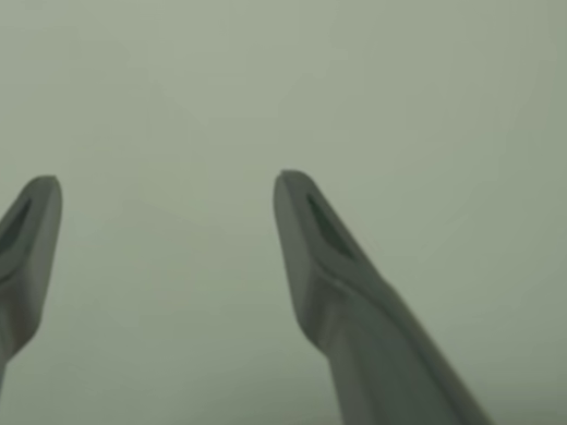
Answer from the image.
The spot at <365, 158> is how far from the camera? Roughly 41.9 cm.
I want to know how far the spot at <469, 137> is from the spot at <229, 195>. 17.3 cm
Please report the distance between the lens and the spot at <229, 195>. Maybe 41.4 cm.
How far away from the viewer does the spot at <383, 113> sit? I'd say 40.6 cm.
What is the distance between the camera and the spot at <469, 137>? Roughly 42.4 cm from the viewpoint.
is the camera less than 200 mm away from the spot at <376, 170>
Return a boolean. false
